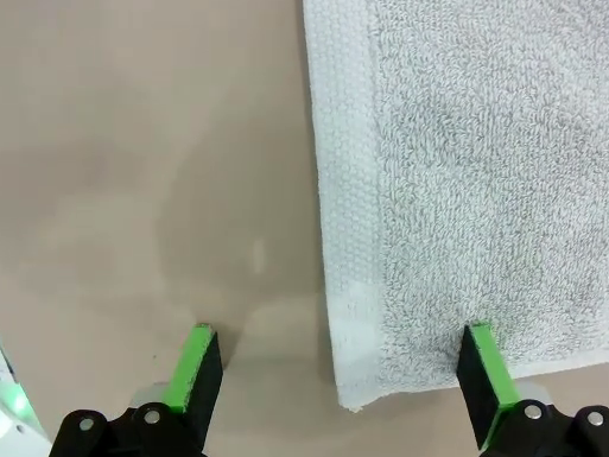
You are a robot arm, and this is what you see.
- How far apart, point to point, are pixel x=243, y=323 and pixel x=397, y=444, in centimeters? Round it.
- about 8 centimeters
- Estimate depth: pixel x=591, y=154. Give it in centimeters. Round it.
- about 12 centimeters
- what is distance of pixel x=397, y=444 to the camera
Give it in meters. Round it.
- about 0.16 meters
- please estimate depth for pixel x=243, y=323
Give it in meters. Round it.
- about 0.14 meters
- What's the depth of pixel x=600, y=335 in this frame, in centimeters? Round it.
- about 14 centimeters
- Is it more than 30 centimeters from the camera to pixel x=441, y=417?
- nope
